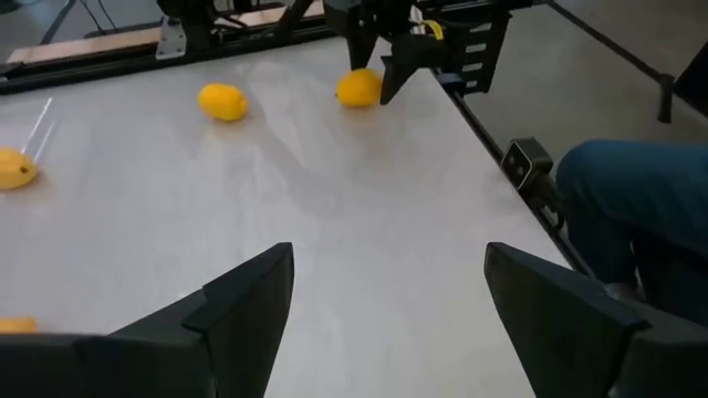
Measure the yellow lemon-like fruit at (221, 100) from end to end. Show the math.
True size ≈ 6.8 cm
Edge pixels: (198, 95), (246, 107)
Size in the image = √((246 − 198)² + (107 − 95)²) = 49 px
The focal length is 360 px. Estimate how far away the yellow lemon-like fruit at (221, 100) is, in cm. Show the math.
Distance = focal length × true size ÷ size in the image = 360 × 6.8 ÷ 49 = 50.0 cm
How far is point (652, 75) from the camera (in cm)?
193.6
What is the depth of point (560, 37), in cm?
225.3
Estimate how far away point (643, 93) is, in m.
1.846
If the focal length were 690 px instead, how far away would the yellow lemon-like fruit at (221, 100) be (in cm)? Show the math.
Distance = focal length × true size ÷ size in the image = 690 × 6.8 ÷ 49 = 95.8 cm
